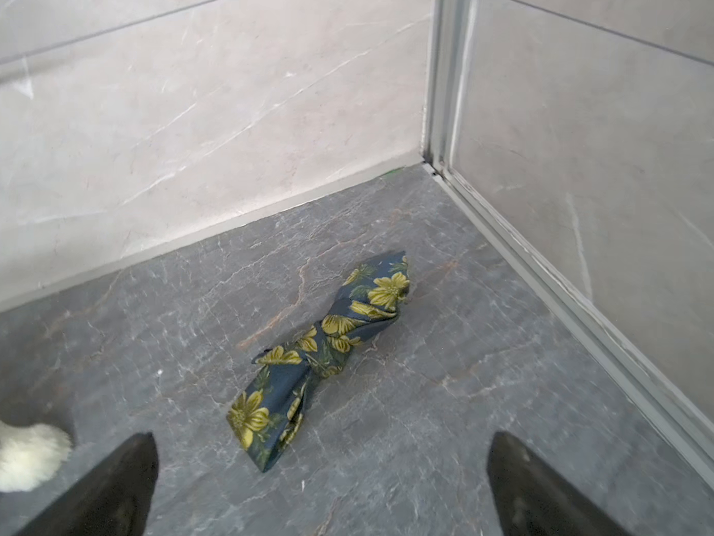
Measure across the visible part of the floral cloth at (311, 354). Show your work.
Real size ≈ 20.2 cm
Edges: (239, 440), (399, 252)
Size in pixels = √((399 − 239)² + (440 − 252)²) = 247 px
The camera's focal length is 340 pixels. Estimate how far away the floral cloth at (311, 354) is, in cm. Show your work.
Depth = focal length × real size / size in pixels = 340 × 20.2 / 247 = 27.8 cm
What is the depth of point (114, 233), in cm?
44.5
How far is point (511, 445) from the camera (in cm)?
8.6
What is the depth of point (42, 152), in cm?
36.4
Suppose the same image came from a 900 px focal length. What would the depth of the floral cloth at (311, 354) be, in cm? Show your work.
Depth = focal length × real size / size in pixels = 900 × 20.2 / 247 = 73.6 cm
